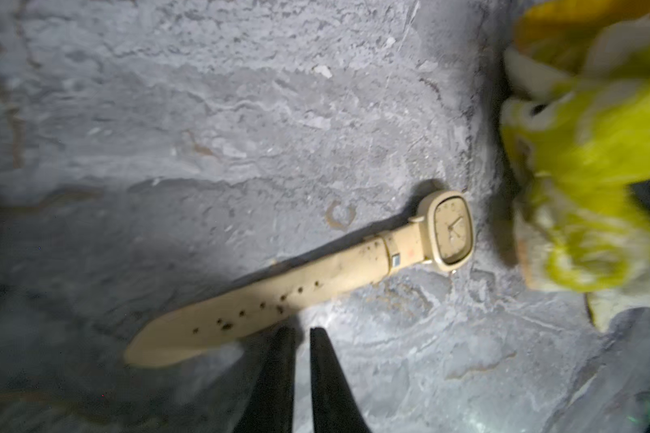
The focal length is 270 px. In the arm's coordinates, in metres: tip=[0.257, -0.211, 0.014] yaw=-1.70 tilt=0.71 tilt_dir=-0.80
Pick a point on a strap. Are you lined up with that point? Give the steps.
Strap: pixel (259, 310)
Where the gripper would land if it went straight down: (295, 335)
Offset right in the picture ≈ -0.016 m
Offset up in the picture ≈ 0.012 m
Picture right, in the arm's axes = (cos(yaw), sin(yaw)) = (cos(-1.70), sin(-1.70)) = (-0.129, -0.992)
Picture up, in the arm's axes = (-sin(yaw), cos(yaw)) = (0.992, -0.129)
Move = offset right × picture right + offset up × picture up = -0.016 × (-0.129, -0.992) + 0.012 × (0.992, -0.129) = (0.014, 0.014) m
New position = tip + move = (0.257, -0.211) + (0.014, 0.014) = (0.271, -0.197) m
Distance to move = √(0.014² + 0.014²) = 0.01980 m
Lined up (within 0.02 m)? 0.01980 < 0.02, so yes
